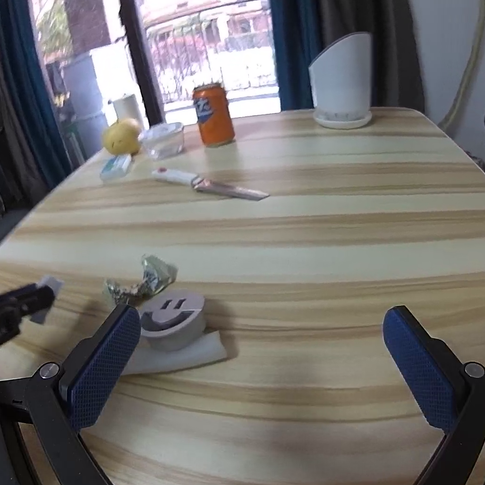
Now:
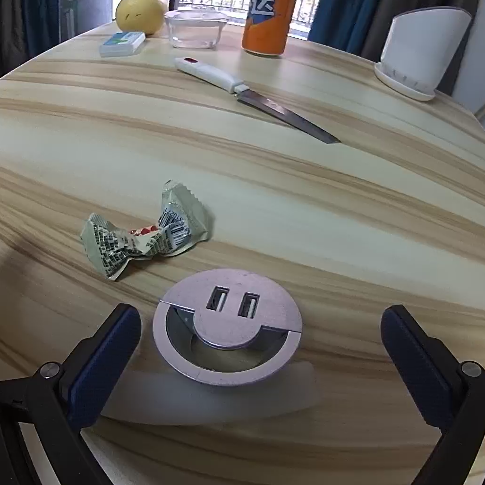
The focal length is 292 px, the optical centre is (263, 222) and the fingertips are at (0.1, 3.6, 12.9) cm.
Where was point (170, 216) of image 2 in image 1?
[147, 273]
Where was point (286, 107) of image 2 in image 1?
[233, 184]
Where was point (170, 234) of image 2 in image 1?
[149, 282]
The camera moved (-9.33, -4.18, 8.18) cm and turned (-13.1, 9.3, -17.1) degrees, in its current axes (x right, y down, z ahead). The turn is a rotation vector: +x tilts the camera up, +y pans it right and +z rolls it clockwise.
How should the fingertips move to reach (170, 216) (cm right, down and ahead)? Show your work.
In image 1: (147, 273)
Lens distortion: too large to triangulate
Depth by eye ≈ 13.9 cm
Right of the camera ≈ -4.6 cm
Down from the camera ≈ -0.3 cm
Offset = (right, down, depth) - fingertips = (-4.6, -0.3, 13.9) - (0.1, 3.6, 12.9) = (-4.7, -3.9, 1.0) cm
Between the fingers? no
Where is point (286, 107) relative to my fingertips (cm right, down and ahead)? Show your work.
In image 1: (233, 184)
Lens distortion: small
Without the rotation = (233, 184) rotated by (13.1, -9.3, 17.1) degrees = (205, 96)
Shift in x = 205 - 286 = -81 px
Pixels from centre = 205 - 263 = -58 px
Depth = (focal length * move right - pixels from centre * move ahead) / shift = (292 * (-9.33) - (-58) * 8.18) / (-81) = (-2724.36 - (-474.44)) / (-81) = -2249.92 / (-81) = 27.8 cm
Right of the camera ≈ 2.4 cm
Down from the camera ≈ -11.5 cm
Offset = (right, down, depth) - fingertips = (2.4, -11.5, 27.8) - (0.1, 3.6, 12.9) = (2.3, -15.1, 14.9) cm
Between the fingers? no
